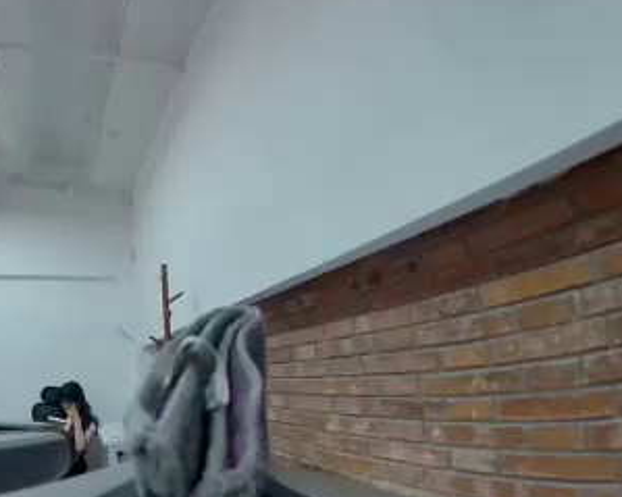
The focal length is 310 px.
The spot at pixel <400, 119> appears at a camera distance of 0.71 meters.
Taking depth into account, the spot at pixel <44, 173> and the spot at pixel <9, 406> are 2.35 meters apart.
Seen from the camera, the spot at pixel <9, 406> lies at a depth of 1.56 meters.
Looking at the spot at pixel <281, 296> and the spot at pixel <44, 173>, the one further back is the spot at pixel <44, 173>.
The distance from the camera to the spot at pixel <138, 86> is 1.97 meters.
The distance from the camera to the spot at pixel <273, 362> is 1.22 meters.
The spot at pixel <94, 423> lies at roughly 1.77 meters from the camera.
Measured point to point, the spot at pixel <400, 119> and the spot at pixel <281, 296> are 0.76 meters apart.
